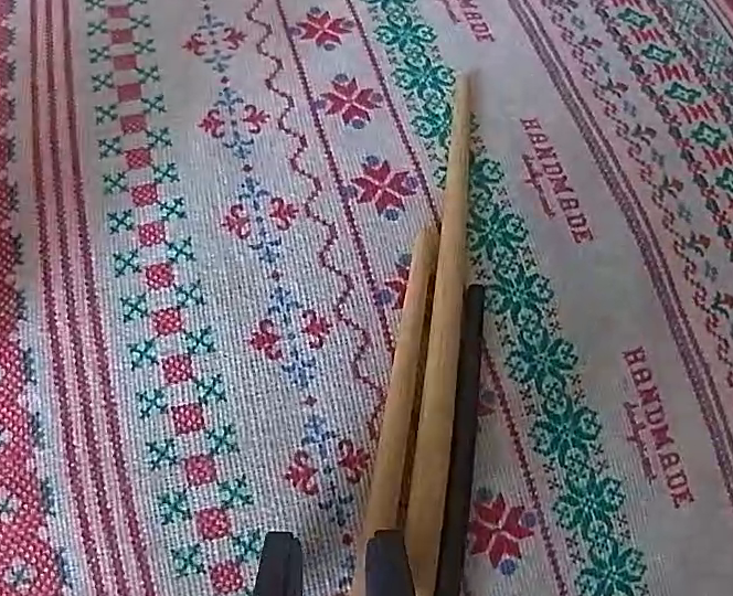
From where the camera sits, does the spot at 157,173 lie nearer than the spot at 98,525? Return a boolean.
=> False
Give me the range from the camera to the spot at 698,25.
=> 0.230 metres
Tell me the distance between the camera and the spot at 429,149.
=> 0.177 metres
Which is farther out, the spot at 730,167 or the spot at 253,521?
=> The spot at 730,167
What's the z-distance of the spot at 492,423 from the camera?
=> 0.148 metres
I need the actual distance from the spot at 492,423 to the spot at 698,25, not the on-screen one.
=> 0.190 metres
